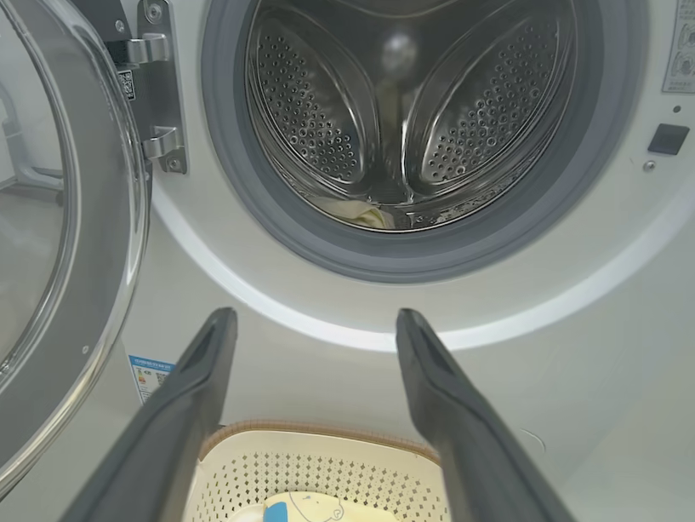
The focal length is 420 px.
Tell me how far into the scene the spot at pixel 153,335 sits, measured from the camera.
474 mm
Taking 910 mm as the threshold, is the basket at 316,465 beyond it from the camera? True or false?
false
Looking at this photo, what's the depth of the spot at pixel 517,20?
295 mm
